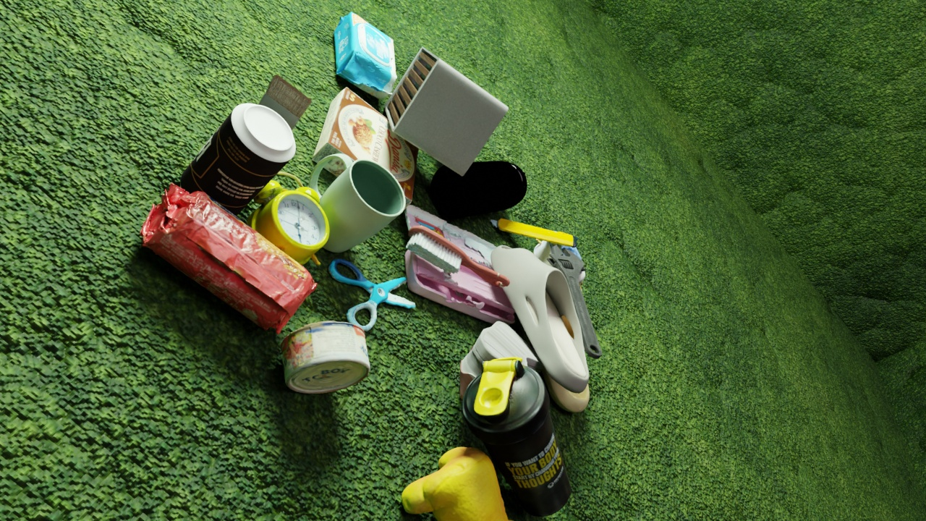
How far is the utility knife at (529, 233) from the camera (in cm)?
115.4
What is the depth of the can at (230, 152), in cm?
69.2
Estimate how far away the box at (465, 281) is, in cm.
97.8
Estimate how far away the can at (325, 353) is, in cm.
67.2
